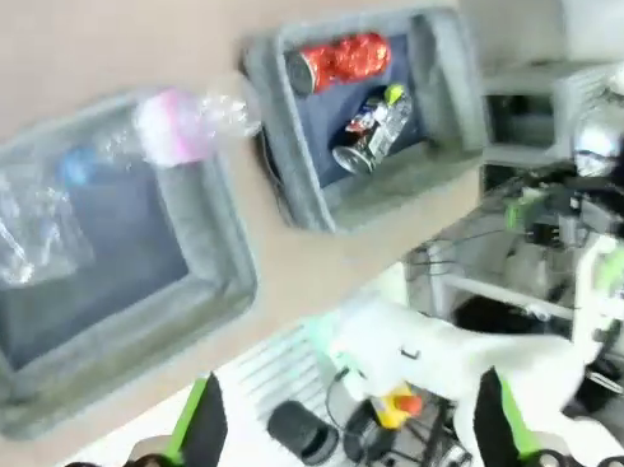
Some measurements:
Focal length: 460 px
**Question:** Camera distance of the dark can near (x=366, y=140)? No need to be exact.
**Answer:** About 0.51 meters

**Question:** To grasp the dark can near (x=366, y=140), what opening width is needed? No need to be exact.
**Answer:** About 0.06 meters

